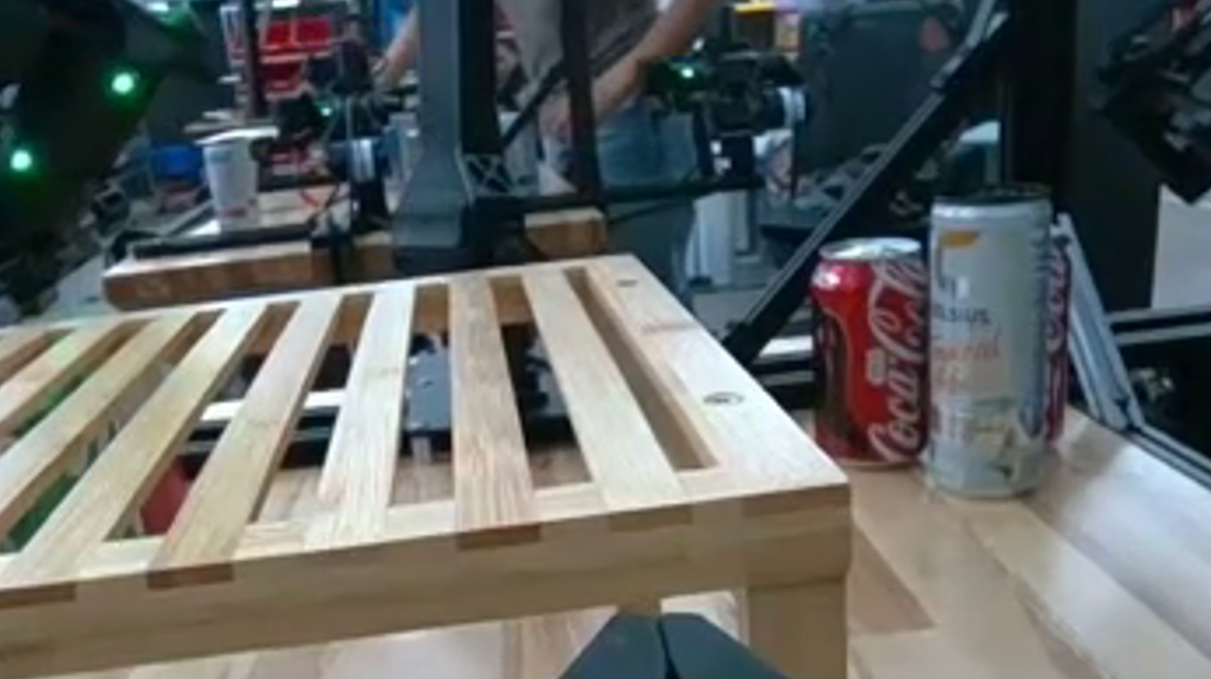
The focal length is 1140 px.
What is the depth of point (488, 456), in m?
0.236
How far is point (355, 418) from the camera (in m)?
0.274
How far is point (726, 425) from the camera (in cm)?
24.1
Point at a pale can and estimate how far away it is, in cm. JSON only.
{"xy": [999, 257], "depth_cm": 56.0}
